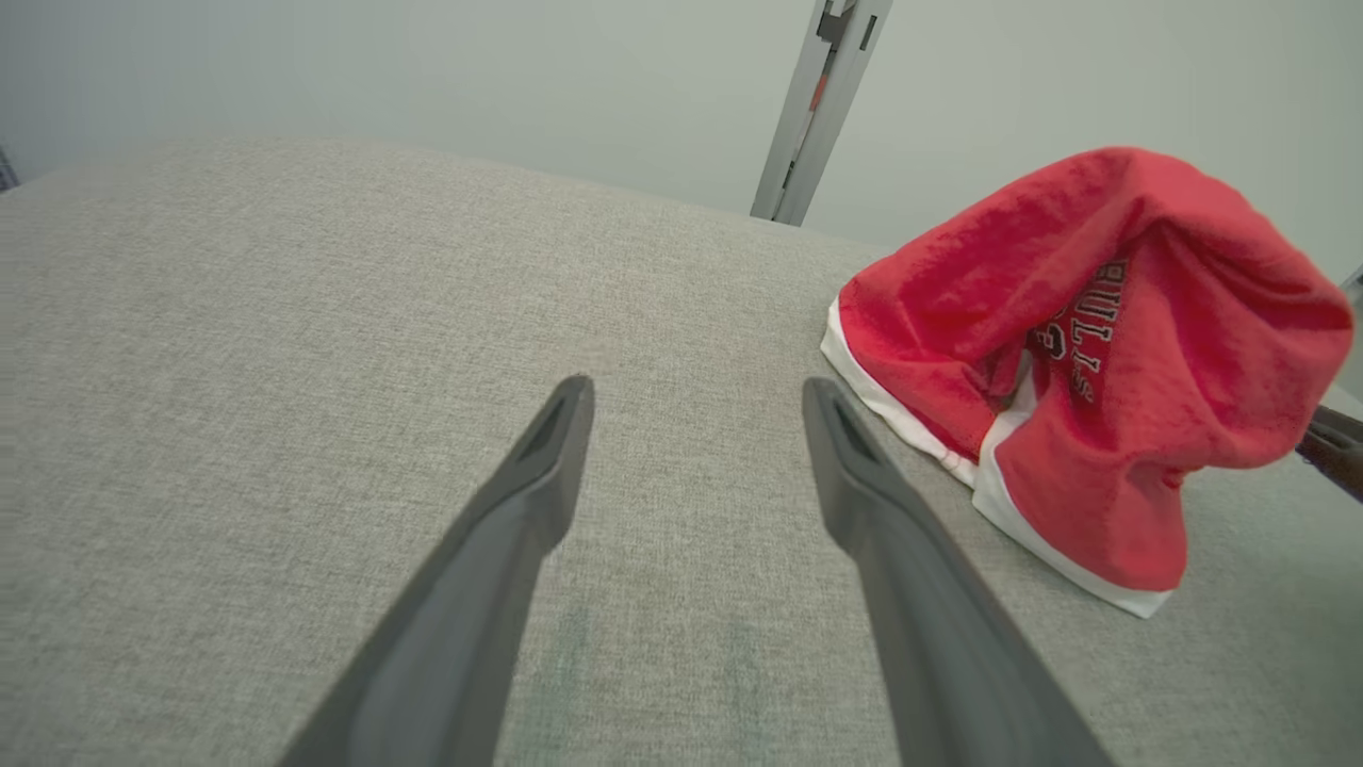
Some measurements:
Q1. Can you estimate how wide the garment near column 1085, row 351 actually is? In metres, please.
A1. 0.127 m

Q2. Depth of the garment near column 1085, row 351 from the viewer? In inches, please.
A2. 7.3 in

